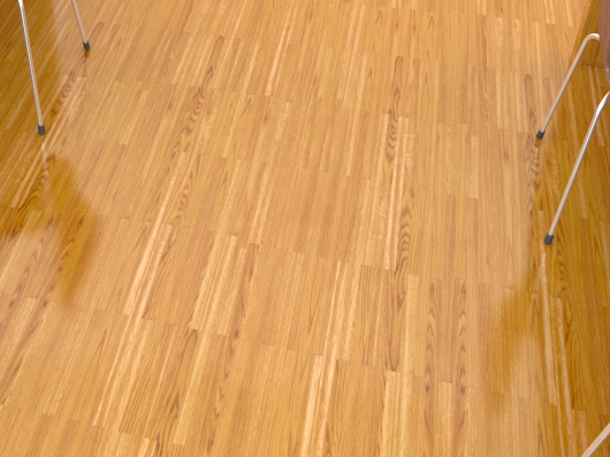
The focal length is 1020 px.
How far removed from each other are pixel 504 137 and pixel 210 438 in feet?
3.99

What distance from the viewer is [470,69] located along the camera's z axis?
9.60ft

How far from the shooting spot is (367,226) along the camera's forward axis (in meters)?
2.40

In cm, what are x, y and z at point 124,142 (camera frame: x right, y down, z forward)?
(-46, -22, 258)

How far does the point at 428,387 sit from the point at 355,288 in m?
0.30

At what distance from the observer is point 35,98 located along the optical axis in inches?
99.3

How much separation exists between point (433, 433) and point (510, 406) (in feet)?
0.57

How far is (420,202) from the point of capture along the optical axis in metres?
2.48

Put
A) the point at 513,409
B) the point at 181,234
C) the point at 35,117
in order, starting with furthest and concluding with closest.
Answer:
the point at 35,117
the point at 181,234
the point at 513,409

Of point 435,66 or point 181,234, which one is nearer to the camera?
point 181,234

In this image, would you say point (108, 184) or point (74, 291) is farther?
point (108, 184)

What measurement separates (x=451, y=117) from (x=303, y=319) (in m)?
0.85

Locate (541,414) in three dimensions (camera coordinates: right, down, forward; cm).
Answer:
(46, 36, 203)

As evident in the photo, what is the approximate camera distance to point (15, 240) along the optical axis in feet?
7.51

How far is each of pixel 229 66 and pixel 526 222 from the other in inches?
37.5

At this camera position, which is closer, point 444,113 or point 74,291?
point 74,291

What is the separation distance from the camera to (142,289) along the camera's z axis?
220cm

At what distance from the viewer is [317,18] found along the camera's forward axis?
308 centimetres

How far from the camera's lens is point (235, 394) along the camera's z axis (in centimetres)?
201

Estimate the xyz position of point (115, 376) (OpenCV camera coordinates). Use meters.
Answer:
(-0.38, 0.30, 2.02)

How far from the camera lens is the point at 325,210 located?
2.44m

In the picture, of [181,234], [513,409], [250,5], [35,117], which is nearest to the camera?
[513,409]

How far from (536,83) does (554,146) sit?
29 cm
